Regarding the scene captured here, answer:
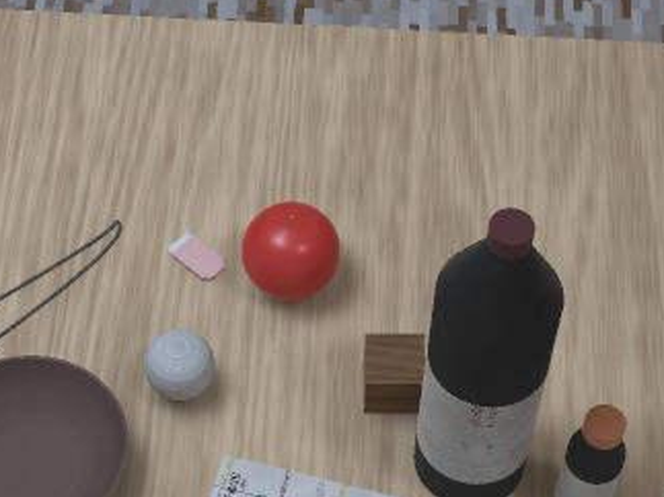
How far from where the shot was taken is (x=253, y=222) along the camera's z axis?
4.848ft

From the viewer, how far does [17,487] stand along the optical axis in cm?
139.6

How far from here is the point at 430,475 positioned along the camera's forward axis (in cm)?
138.9

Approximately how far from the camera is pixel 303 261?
4.771ft

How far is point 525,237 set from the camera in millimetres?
1168
